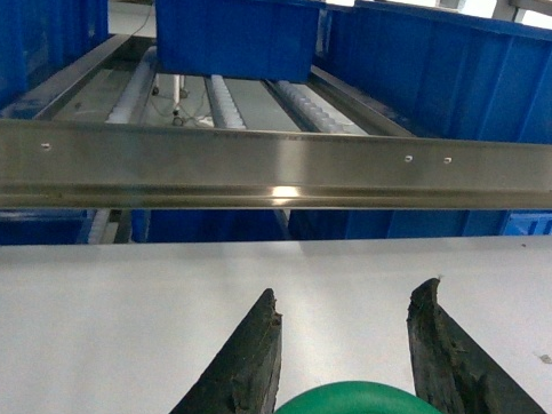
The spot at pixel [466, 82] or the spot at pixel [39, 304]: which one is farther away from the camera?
The spot at pixel [466, 82]
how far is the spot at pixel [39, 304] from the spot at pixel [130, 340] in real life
11.0 cm
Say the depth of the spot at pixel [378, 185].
57.3 cm
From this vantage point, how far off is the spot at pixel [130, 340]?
47.3 cm
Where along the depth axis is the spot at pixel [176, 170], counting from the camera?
51.0 cm
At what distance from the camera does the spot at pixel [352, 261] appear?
62.4 cm
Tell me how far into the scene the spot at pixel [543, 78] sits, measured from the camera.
57.3 cm
